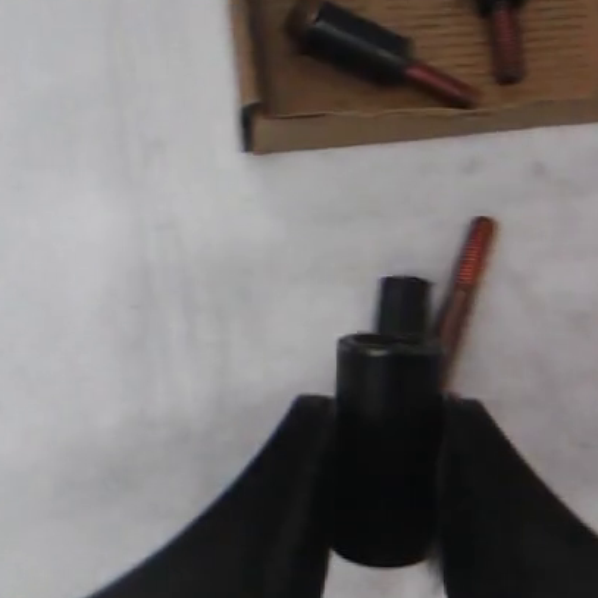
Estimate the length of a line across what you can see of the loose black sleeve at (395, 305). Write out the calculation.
Actual size ~ 1.7 cm
Edges: (378, 303), (427, 309)
Apparent size = sqrt((427 - 378)**2 + (309 - 303)**2) = 49 px
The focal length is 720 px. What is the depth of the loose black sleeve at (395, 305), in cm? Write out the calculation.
Distance = focal length * actual size / apparent size = 720 * 1.7 / 49 = 25.0 cm
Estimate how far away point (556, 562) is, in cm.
7.2
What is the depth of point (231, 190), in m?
0.258
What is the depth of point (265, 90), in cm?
26.4
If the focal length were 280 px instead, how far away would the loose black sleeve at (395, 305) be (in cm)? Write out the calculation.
Distance = focal length * actual size / apparent size = 280 * 1.7 / 49 = 9.7 cm
